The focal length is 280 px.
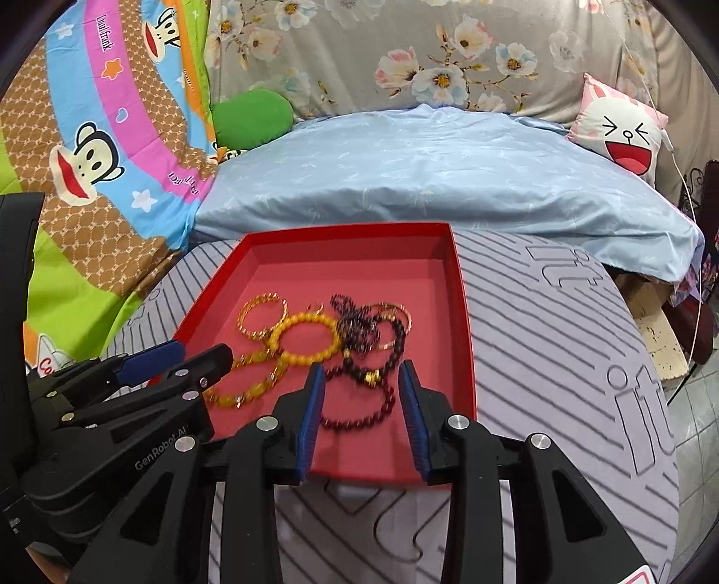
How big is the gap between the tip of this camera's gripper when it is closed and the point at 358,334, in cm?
9.8

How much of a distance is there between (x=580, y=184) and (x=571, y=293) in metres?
0.317

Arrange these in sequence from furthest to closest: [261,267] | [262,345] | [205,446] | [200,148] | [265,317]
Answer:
[200,148] → [261,267] → [265,317] → [262,345] → [205,446]

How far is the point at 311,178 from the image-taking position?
18.52 inches

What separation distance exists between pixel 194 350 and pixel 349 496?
19.1 centimetres

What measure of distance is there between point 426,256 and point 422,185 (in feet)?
0.519

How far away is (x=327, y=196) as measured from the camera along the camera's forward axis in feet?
1.374

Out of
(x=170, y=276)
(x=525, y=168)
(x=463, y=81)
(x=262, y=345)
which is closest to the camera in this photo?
(x=262, y=345)

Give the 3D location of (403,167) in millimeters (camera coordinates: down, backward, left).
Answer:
(-241, -454, -76)

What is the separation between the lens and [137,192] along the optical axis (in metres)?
0.402

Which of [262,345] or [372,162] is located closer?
[262,345]

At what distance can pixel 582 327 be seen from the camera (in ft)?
0.669

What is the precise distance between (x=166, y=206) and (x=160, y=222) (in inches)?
1.94

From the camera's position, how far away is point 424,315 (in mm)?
248

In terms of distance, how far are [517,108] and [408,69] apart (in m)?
0.467

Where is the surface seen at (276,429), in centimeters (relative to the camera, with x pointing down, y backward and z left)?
(3.8, -7.3, 2.5)

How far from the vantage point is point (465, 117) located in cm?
77.2

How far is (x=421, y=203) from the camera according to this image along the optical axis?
393 mm

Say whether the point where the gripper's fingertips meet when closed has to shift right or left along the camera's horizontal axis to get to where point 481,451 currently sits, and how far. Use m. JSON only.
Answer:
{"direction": "right", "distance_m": 0.031}

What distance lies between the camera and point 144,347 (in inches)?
10.59

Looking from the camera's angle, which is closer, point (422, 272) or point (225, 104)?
point (422, 272)

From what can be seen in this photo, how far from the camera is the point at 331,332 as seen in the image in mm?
246

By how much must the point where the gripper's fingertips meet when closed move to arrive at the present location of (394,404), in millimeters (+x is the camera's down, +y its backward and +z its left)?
(37, -62, -23)

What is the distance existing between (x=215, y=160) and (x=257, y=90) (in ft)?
1.645

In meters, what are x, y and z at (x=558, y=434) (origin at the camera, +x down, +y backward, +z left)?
(0.095, -0.146, -0.142)

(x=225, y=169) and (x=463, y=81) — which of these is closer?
(x=225, y=169)

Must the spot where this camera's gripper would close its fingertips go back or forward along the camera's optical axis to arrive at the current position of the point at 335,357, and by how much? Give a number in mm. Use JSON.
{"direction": "forward", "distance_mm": 100}
